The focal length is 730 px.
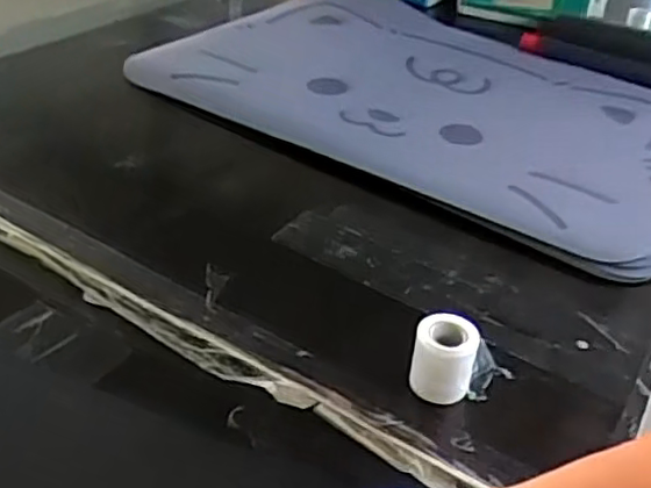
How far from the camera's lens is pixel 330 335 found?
2.731 feet

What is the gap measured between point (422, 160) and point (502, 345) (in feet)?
1.255

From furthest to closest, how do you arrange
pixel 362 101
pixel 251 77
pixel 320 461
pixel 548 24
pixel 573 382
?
pixel 548 24 → pixel 251 77 → pixel 362 101 → pixel 573 382 → pixel 320 461

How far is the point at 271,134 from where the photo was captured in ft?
3.742

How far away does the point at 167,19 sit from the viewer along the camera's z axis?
1.597m

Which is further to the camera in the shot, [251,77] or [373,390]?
[251,77]

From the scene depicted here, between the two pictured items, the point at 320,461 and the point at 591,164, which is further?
the point at 591,164

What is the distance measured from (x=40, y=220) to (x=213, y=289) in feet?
0.816

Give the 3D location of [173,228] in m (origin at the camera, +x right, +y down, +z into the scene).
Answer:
(-0.175, -0.019, 0.866)

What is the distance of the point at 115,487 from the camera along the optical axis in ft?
2.253

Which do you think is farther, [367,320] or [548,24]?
[548,24]

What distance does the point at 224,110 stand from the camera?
1.227m

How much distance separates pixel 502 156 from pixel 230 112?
456 mm

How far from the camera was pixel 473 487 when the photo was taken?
0.633 m

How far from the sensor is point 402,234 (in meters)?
0.955

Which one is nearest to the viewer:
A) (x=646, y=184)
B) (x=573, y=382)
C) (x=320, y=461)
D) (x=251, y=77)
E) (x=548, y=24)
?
(x=320, y=461)

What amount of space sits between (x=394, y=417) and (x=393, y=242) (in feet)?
0.960

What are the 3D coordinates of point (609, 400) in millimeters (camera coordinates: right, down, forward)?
(285, 157, 723)

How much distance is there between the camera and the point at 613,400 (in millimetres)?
721

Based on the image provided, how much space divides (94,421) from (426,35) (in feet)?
3.861

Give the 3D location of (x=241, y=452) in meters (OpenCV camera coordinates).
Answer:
(-0.073, 0.184, 0.669)

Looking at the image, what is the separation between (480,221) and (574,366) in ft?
0.869

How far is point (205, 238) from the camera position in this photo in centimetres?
85.1
